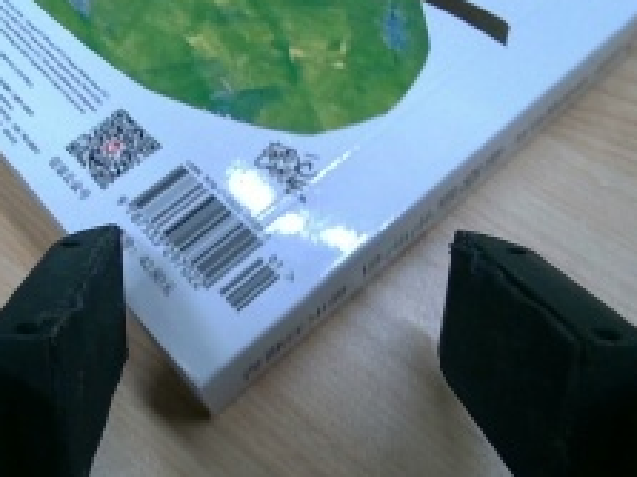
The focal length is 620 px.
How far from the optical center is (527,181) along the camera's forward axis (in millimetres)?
134

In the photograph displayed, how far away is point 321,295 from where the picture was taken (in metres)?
0.111

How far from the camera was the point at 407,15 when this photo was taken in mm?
138

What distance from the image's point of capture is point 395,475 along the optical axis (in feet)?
0.344

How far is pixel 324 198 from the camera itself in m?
0.116

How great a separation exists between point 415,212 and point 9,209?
8.5 cm

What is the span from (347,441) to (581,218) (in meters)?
0.064

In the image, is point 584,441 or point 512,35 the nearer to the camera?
point 584,441

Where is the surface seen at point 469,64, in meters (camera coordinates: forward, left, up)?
(0.132, -0.030, 0.035)

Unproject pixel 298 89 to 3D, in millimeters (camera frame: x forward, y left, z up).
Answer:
(128, 4, 30)

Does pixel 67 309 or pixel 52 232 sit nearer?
pixel 67 309

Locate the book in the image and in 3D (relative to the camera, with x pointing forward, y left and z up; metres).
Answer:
(258, 41), at (0.134, 0.013, 0.042)

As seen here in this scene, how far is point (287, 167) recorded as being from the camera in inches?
4.69

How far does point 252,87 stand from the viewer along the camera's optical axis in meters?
0.128

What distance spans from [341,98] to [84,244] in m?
0.064

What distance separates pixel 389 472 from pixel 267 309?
3.4 centimetres

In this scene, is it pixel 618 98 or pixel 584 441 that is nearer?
pixel 584 441

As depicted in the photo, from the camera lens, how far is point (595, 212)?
0.130 m
